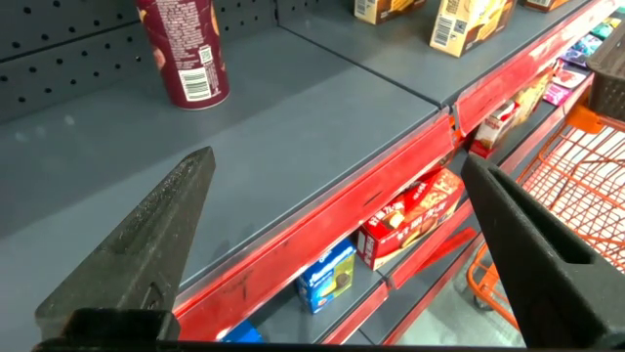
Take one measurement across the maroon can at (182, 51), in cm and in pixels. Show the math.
True span ≈ 6.1 cm
Endpoints: (154, 57), (219, 44)
Apparent span = √((219 − 154)² + (57 − 44)²) = 66 px
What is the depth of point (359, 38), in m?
0.450
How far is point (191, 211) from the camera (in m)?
0.105
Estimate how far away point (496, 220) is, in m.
0.103
